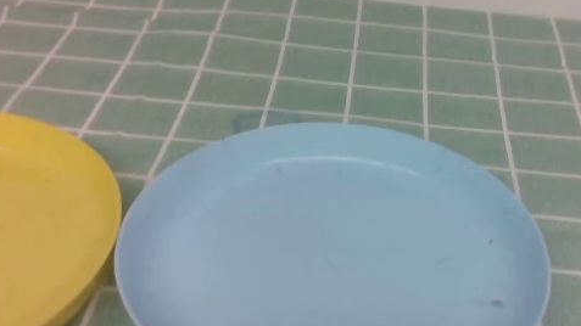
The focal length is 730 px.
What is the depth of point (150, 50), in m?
0.495
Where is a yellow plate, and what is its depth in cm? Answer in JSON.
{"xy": [28, 237], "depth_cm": 34.6}
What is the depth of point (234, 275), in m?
0.331
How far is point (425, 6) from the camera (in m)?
0.588
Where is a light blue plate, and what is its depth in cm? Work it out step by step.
Position in the image: (330, 262)
Edges: (118, 283), (547, 256)
Apparent size = sqrt((547 - 118)**2 + (283 - 256)**2) = 430 px
Real size ~ 19.0 cm
Depth = focal length * real size / apparent size = 730 * 19.0 / 430 = 32.3 cm
